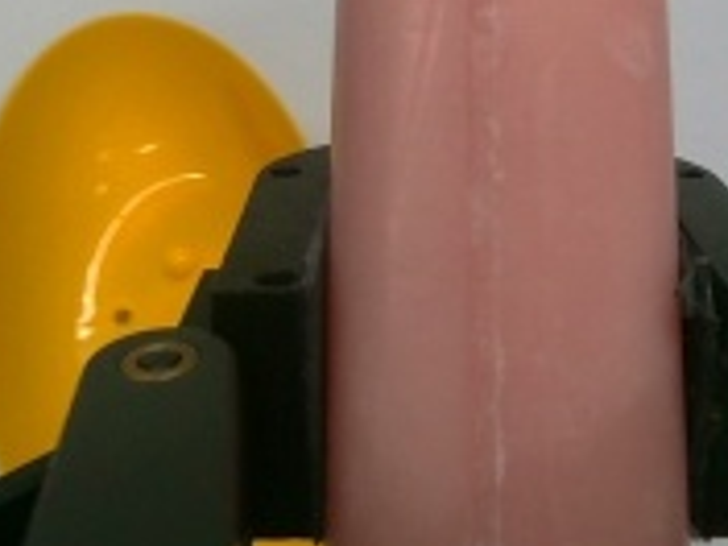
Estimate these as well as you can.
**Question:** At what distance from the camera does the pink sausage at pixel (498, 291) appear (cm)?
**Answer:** 7.9 cm.

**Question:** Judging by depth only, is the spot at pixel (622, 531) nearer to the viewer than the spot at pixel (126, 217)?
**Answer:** Yes.

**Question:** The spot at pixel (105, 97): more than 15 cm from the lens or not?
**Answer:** Yes.

